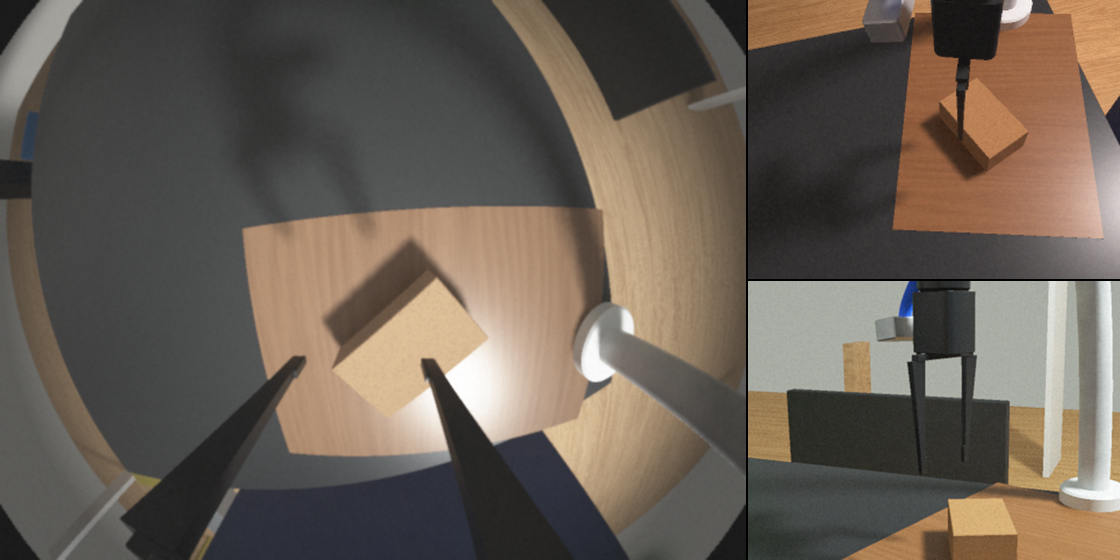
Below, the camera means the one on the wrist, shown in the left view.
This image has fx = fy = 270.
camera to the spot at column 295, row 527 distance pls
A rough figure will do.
48 cm
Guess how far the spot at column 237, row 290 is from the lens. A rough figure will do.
24 cm
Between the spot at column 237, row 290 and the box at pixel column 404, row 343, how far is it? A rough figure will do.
16 cm
